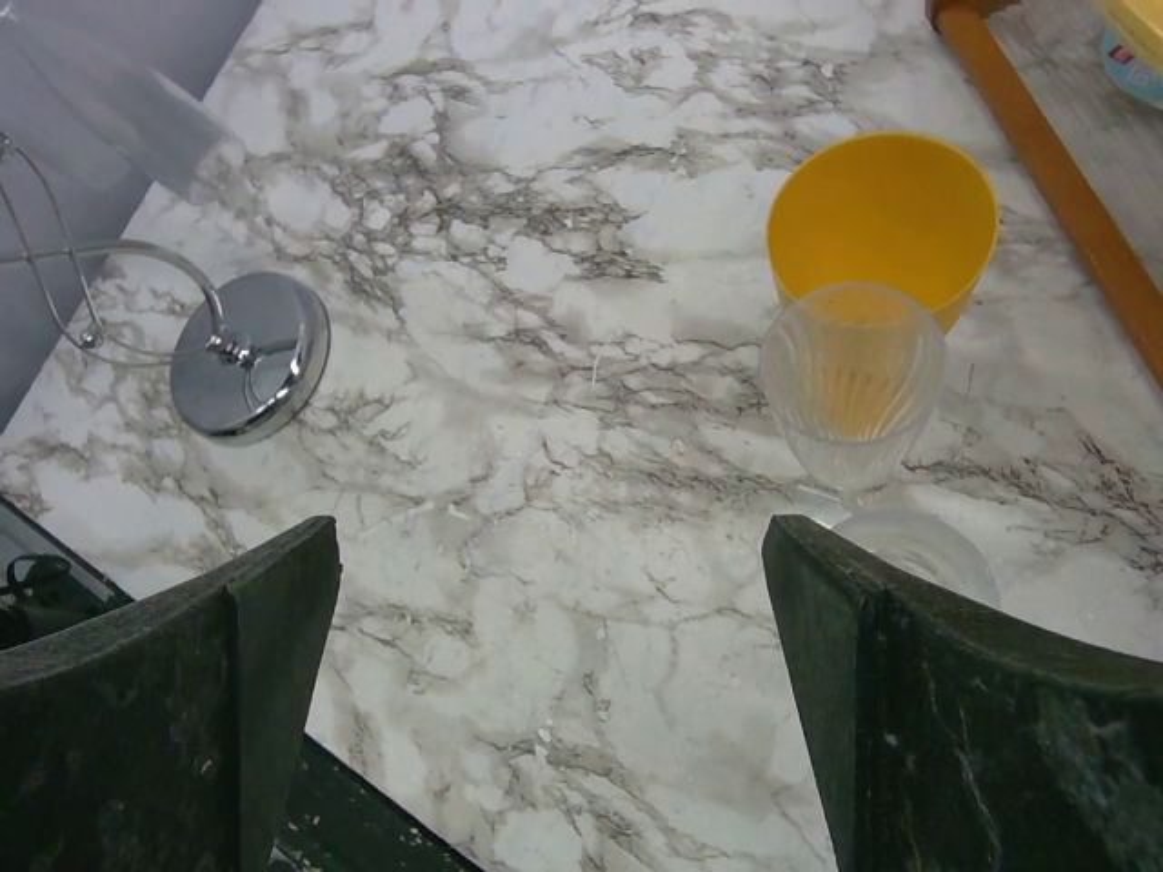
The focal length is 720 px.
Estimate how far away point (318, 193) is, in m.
0.615
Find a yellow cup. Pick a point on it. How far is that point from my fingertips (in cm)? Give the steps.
Where the fingertips would meet: pixel (552, 527), depth: about 14.9 cm
Yellow cup: pixel (894, 209), depth: about 29.4 cm
Ahead = object depth - fingertip depth = 29.4 - 14.9 = 14.5 cm
Right of the fingertips: about 13.5 cm
Down from the fingertips: about -11.3 cm
Straight-line distance = sqrt(ahead^2 + right^2 + down^2) = sqrt(14.5^2 + 13.5^2 + (-11.3)^2) = 22.8 cm
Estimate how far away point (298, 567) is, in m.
0.126
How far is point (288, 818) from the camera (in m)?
0.459
